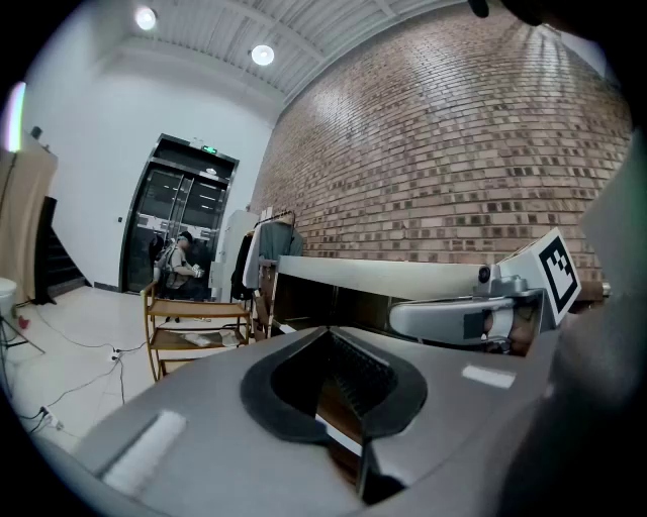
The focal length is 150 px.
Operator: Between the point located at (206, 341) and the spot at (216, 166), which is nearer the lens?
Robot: The point located at (206, 341)
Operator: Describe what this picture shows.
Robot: A fisheye view past a gripper's dark jaws shows a high-ceilinged room with a large brick wall, a rack of hanging clothes, a tiered cart, and a person near dark glass doors.
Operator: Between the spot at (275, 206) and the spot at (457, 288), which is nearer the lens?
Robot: The spot at (457, 288)
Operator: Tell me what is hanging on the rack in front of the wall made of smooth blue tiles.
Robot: Clothes, but the wall is brownish brick.
